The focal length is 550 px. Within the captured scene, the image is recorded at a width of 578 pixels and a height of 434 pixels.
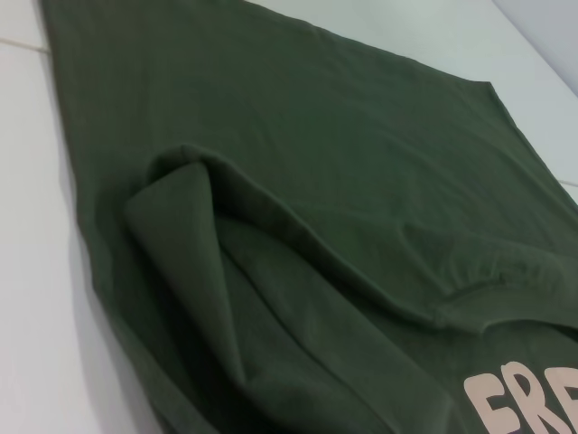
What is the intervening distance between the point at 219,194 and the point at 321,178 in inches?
3.61

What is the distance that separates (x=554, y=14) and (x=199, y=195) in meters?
0.94

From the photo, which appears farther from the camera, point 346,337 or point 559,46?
point 559,46

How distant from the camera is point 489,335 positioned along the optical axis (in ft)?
1.09

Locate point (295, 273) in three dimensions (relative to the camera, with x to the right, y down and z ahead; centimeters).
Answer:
(0.7, 2.7, 27.4)

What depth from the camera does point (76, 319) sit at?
0.21 metres

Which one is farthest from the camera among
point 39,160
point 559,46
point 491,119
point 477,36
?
point 559,46

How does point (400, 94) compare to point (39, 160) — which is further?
point (400, 94)

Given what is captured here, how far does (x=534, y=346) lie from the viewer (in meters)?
0.35

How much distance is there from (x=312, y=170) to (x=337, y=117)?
0.260 feet

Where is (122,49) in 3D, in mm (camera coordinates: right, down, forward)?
(-93, -99, 321)

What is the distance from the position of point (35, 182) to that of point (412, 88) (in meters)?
0.39

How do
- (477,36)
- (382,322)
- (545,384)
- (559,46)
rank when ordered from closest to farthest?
(382,322)
(545,384)
(477,36)
(559,46)

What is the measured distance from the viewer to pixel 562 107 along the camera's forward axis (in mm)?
816

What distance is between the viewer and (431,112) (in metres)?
0.52

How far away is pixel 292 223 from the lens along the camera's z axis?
28.6 cm

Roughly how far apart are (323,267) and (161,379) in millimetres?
114

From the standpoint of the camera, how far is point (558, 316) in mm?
398

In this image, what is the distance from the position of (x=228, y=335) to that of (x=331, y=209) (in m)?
0.13

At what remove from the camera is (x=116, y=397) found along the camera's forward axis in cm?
19.5

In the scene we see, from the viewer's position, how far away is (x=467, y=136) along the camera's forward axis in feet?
1.73

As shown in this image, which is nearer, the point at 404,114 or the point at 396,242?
the point at 396,242

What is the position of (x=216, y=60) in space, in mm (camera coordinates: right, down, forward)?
(-44, -107, 369)
